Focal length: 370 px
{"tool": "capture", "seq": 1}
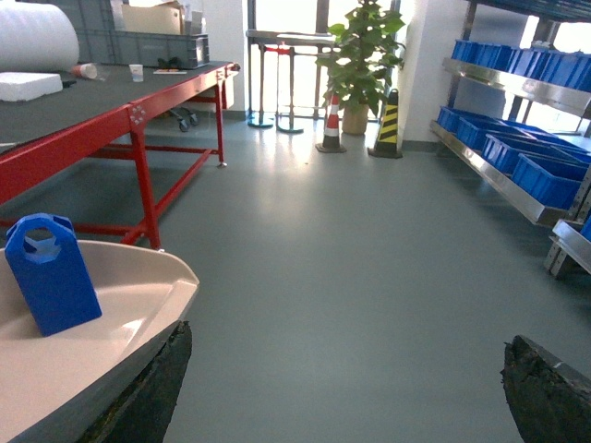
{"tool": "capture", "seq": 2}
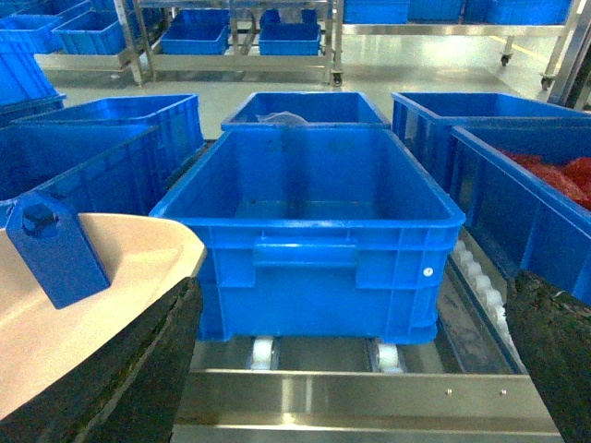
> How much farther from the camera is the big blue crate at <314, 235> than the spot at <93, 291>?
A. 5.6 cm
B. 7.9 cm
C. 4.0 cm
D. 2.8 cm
A. 5.6 cm
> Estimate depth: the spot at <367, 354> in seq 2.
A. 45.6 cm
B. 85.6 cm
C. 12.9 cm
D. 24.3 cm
A. 45.6 cm
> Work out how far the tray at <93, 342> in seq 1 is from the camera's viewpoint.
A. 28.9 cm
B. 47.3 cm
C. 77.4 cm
A. 28.9 cm
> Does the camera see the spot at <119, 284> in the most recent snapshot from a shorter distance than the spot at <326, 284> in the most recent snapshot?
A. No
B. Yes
B. Yes
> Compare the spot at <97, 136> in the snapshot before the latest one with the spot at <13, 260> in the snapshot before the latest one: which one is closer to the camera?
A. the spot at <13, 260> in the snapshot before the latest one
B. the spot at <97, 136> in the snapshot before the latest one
A. the spot at <13, 260> in the snapshot before the latest one
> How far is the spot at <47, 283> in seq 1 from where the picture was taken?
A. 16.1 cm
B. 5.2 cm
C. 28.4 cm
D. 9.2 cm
C. 28.4 cm
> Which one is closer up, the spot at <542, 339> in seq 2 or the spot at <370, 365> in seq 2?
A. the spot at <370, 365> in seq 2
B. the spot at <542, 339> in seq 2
B. the spot at <542, 339> in seq 2
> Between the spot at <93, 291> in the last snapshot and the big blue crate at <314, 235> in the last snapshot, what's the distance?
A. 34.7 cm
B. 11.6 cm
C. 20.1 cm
C. 20.1 cm
